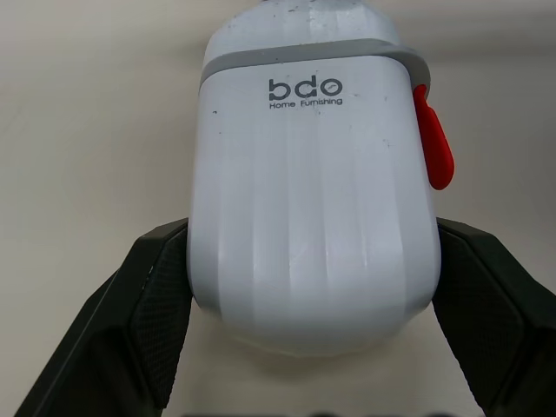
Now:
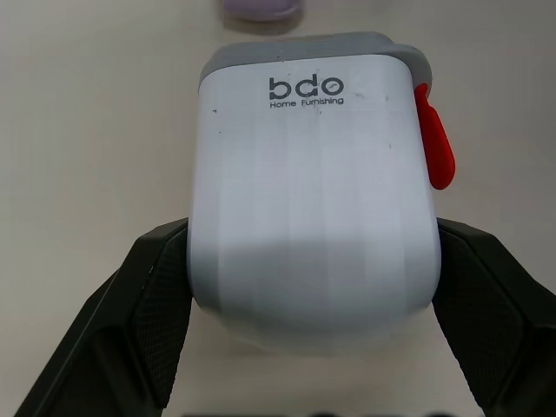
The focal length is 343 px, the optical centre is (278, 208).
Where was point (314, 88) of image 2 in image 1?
moved
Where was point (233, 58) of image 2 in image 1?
moved
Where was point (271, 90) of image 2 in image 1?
moved
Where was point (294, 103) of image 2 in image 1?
moved
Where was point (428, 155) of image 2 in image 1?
on the gripper
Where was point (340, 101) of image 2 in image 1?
moved
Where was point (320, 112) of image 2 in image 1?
moved
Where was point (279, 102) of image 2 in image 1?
moved
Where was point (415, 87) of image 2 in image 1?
on the gripper
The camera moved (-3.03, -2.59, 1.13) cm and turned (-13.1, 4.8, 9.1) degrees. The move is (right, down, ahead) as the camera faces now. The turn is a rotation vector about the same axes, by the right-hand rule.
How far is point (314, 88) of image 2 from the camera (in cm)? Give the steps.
In image 1: it moved, so can't triangulate
Depth ≈ 9.1 cm
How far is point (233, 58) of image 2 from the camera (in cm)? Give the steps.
In image 1: it moved, so can't triangulate
Depth ≈ 10.0 cm
